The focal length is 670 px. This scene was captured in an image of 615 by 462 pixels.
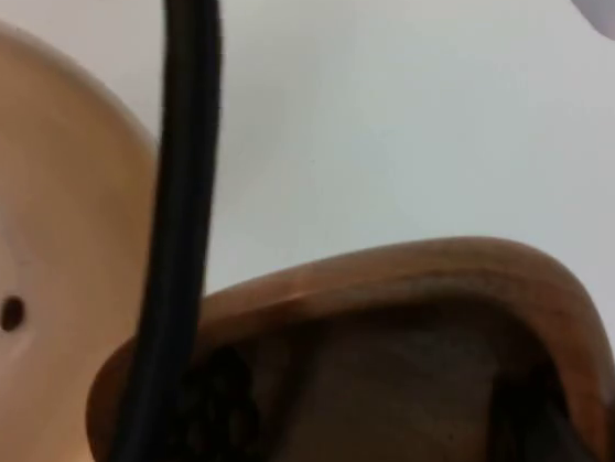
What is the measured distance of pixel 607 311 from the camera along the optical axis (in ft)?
1.537

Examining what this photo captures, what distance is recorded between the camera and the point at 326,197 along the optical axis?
1.216ft

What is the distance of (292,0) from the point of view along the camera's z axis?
36.9 cm

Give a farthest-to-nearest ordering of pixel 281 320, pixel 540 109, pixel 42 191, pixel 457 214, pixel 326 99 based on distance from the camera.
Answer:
pixel 540 109 → pixel 457 214 → pixel 326 99 → pixel 42 191 → pixel 281 320

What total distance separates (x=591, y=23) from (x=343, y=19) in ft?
0.746

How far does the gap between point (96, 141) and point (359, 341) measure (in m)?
0.226

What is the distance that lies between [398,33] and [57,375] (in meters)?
0.265

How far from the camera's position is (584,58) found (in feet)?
1.564

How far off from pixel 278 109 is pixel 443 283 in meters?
0.270

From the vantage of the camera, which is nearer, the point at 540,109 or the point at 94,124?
the point at 94,124

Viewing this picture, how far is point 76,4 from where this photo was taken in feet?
1.034

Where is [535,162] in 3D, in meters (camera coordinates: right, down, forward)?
(0.151, -0.045, 0.447)

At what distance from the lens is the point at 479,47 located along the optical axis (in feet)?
1.415

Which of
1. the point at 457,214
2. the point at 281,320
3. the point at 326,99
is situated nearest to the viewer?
the point at 281,320

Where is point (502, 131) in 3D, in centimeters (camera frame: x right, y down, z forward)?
(12.5, -6.4, 43.5)

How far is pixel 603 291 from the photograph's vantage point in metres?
0.468

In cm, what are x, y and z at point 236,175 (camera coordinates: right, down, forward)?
(-3.7, -2.8, 34.7)

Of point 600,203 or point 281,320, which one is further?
point 600,203

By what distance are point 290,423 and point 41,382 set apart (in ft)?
0.658

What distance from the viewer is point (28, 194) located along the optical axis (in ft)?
0.980

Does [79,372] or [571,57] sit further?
[571,57]

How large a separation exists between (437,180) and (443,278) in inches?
12.31

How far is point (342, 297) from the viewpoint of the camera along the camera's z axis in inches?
4.09
